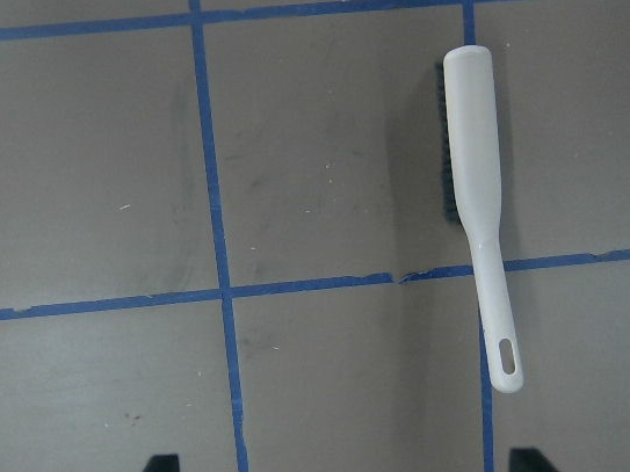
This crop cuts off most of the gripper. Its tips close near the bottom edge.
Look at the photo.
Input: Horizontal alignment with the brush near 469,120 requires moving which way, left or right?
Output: right
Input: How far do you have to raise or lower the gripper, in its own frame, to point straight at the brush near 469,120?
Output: Up 14.8 cm
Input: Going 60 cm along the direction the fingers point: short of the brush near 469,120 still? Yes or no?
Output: No
